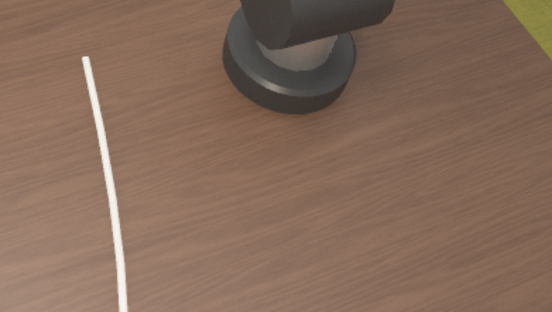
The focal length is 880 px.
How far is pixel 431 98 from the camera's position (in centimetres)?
83.7

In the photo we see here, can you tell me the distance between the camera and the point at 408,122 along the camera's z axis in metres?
0.815

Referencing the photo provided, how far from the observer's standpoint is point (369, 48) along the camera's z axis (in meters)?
0.853

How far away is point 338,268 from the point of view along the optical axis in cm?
71.7

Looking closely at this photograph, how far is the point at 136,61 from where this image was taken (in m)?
0.780

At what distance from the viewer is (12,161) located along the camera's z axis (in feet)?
2.289

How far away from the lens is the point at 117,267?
2.185 ft

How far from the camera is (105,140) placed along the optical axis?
2.368ft
